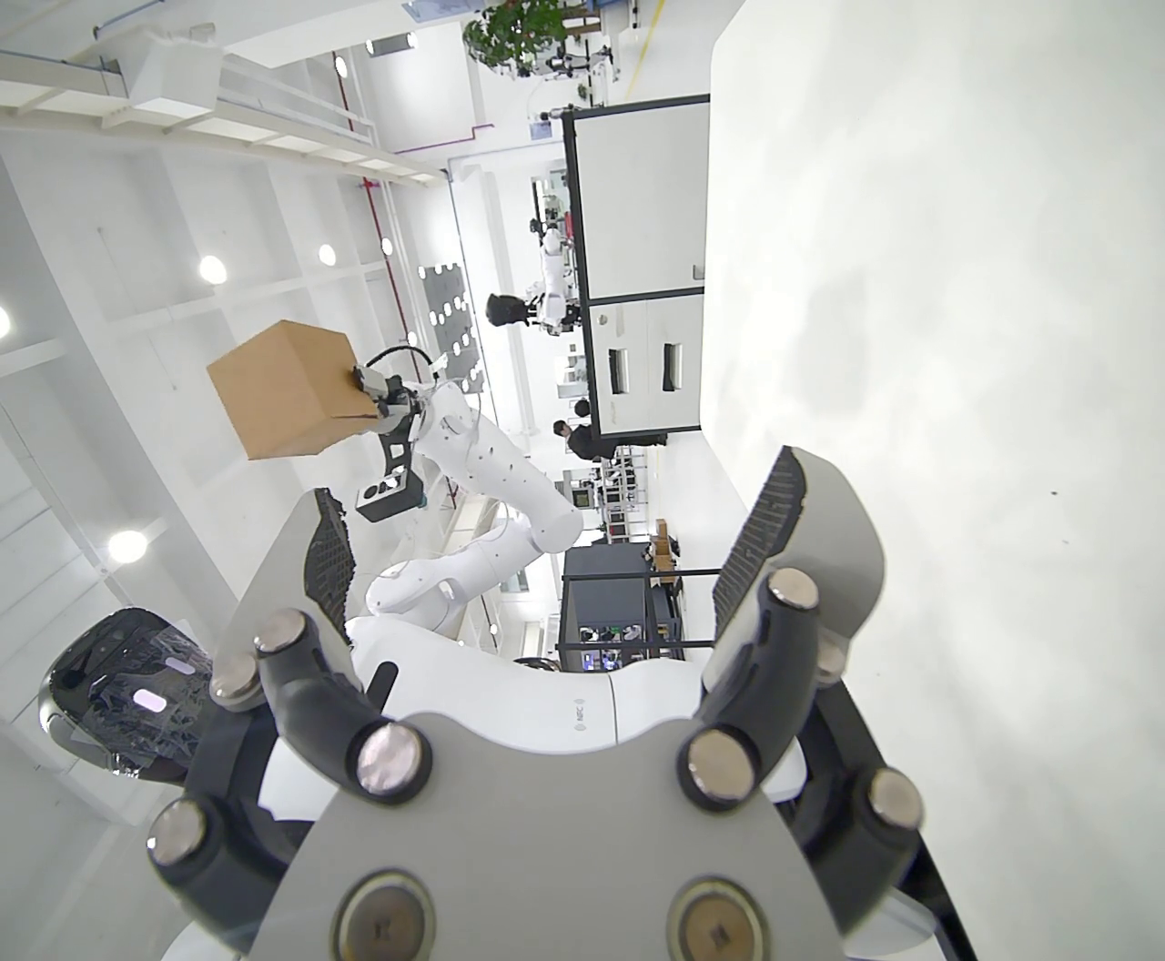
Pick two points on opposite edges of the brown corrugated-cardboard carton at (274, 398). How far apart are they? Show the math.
Real span ≈ 10.6 cm
Opposite edges: (231, 420), (355, 359)
Span in the image = √((355 - 231)² + (420 - 359)²) = 138 px
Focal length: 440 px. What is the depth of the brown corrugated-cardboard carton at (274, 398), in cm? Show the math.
Distance = focal length × real span / span in the image = 440 × 10.6 / 138 = 33.8 cm
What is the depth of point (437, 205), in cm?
648.2
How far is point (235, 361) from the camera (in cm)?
32.2
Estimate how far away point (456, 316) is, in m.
7.07
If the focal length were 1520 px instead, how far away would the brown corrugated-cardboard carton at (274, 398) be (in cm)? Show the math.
Distance = focal length × real span / span in the image = 1520 × 10.6 / 138 = 116.8 cm
